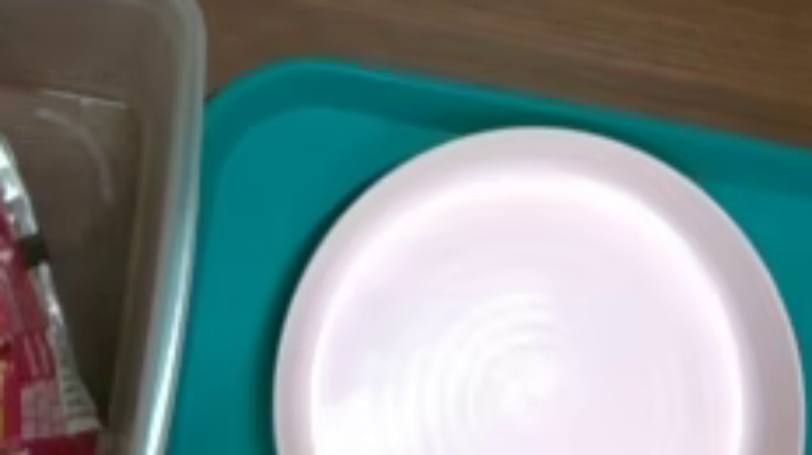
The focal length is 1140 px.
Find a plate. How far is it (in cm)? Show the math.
Pixel: (537, 362)
Edge pixels: (274, 411), (803, 411)
Size in the image = 803 − 274 = 529 px
Real size ≈ 18.7 cm
Distance from the camera = focal length × real size / size in the image = 1140 × 18.7 / 529 = 40.3 cm
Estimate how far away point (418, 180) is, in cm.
38.7
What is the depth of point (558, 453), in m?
0.398
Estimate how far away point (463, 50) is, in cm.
41.7
